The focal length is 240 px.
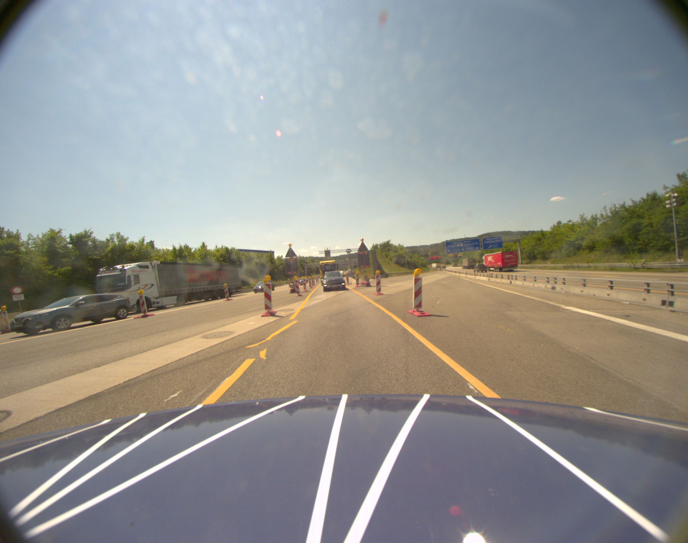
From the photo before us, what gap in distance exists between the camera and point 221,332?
7487 millimetres

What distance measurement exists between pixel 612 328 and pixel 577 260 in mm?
53633

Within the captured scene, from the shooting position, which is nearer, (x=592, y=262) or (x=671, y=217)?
(x=671, y=217)

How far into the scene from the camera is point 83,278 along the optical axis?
121 feet

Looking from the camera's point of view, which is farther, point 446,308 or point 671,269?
point 671,269

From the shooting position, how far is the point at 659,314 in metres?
7.46

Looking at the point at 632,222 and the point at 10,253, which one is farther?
the point at 632,222

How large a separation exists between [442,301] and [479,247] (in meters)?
66.8

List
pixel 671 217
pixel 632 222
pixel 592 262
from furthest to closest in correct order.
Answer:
pixel 592 262 > pixel 632 222 > pixel 671 217

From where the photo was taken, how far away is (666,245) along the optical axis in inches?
1145

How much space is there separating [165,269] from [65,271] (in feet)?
91.6

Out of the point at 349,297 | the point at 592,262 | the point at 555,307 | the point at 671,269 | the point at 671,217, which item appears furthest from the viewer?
the point at 592,262

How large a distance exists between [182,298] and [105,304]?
31.6ft

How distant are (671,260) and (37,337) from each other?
179ft

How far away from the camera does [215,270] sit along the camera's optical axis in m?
27.7

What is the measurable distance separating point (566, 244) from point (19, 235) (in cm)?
9129

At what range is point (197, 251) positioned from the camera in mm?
66565

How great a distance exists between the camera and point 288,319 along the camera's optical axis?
8.93 m

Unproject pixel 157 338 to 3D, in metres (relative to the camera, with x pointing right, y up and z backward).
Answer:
(-5.90, -2.01, -7.56)

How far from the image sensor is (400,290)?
2020 centimetres

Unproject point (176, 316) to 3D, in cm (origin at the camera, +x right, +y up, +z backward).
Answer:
(-935, -234, -1336)

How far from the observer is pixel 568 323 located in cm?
701

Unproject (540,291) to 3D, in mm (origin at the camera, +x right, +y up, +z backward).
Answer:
(11751, -1031, -14589)
